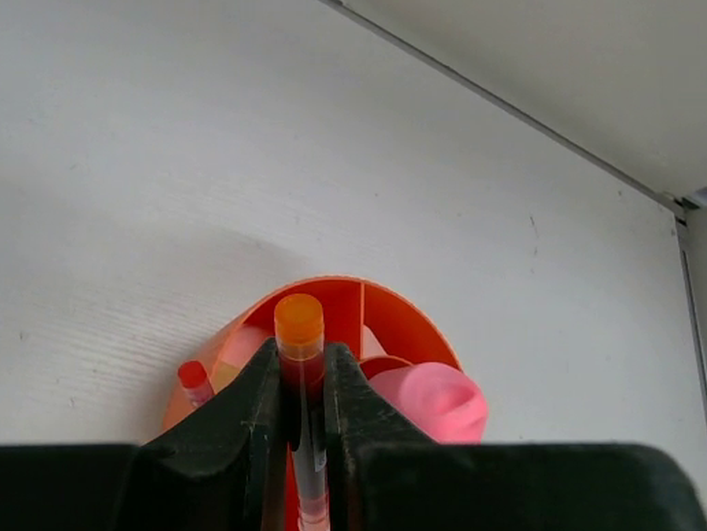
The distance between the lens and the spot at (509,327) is 0.456 m.
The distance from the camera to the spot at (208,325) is 0.315 m.
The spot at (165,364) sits 0.294 m from the camera.
